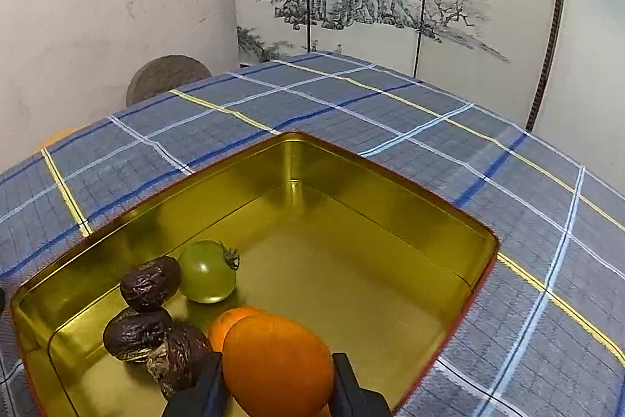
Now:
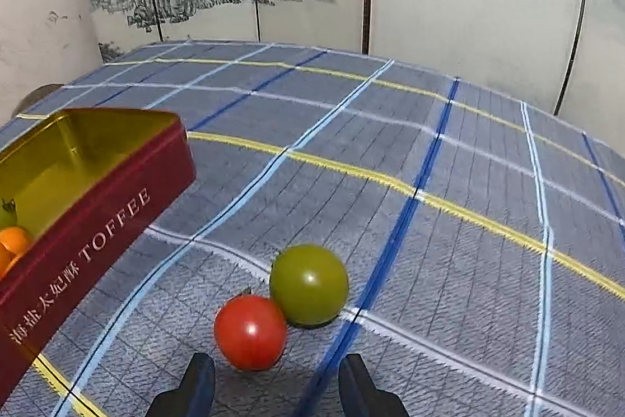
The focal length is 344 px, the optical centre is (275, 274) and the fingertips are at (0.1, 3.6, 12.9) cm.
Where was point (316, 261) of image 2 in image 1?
out of view
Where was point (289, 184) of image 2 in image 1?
[554, 337]
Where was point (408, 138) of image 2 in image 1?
[620, 292]
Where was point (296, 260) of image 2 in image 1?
out of view
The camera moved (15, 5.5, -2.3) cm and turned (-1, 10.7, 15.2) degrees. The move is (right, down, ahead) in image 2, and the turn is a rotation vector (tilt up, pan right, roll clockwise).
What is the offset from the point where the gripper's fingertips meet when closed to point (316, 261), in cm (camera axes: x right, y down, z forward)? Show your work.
Same point in image 1: out of view, so can't triangulate
Depth by eye ≈ 14.5 cm
Right of the camera = (x − centre x) × depth / focal length = (316 − 275) × 14.5 / 344 = 1.7 cm
Down from the camera = (y − centre y) × depth / focal length = (261 − 274) × 14.5 / 344 = -0.5 cm
From the fingertips = (right, down, depth) − fingertips = (1.7, -0.5, 14.5) − (0.1, 3.6, 12.9) = (1.6, -4.1, 1.6) cm
Between the fingers? no
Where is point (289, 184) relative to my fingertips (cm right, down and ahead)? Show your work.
Same point in image 1: (554, 337)
Lens distortion: too large to triangulate
Depth by eye ≈ 23.1 cm
Right of the camera ≈ 1.0 cm
Down from the camera ≈ -6.2 cm
From the fingertips = (right, down, depth) − fingertips = (1.0, -6.2, 23.1) − (0.1, 3.6, 12.9) = (0.9, -9.8, 10.2) cm
Between the fingers? no
